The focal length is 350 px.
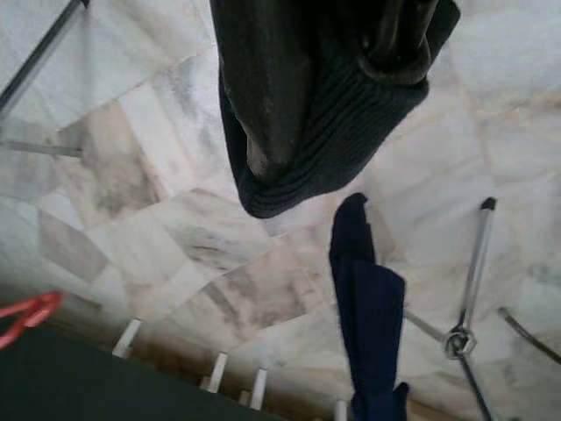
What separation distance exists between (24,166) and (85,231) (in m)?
0.273

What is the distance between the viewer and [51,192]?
1.117 meters

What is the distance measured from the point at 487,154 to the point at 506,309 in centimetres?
56.1

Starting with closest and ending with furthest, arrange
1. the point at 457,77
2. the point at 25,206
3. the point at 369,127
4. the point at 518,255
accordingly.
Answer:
the point at 369,127 < the point at 457,77 < the point at 518,255 < the point at 25,206

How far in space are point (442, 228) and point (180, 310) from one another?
1002 mm

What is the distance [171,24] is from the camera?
77.7 cm

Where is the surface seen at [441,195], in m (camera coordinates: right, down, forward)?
(0.417, -0.052, 0.916)

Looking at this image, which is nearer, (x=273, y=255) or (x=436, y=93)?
(x=436, y=93)

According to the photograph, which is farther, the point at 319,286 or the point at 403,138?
the point at 319,286

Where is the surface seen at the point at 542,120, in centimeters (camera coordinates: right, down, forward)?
(58.2, -21.1, 78.0)

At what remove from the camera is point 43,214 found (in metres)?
1.182

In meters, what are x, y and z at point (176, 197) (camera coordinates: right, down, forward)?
(-0.316, -0.052, 1.053)

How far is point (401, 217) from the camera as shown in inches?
38.20

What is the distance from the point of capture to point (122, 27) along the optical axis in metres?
0.794

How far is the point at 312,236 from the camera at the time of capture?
1.059 meters

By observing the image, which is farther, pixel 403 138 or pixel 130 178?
pixel 130 178

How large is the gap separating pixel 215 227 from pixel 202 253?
4.98 inches

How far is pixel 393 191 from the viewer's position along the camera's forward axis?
92.9 cm

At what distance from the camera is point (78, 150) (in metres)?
1.005

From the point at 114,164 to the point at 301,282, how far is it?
692mm

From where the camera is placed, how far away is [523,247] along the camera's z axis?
0.966 m

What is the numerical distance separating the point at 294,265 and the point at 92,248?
728 mm

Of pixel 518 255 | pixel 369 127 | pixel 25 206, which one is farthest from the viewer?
pixel 25 206
